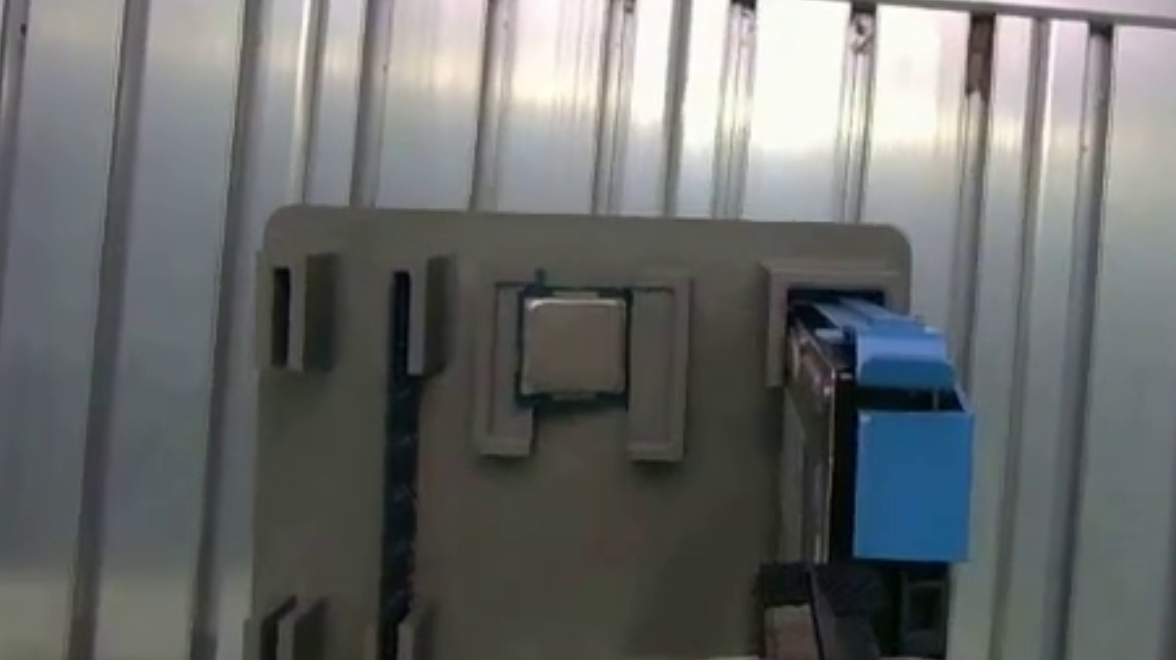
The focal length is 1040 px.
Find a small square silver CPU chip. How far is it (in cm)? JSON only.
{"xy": [574, 337], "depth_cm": 32.1}
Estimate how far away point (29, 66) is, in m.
0.34
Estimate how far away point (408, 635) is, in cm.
30.9
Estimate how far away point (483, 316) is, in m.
0.32
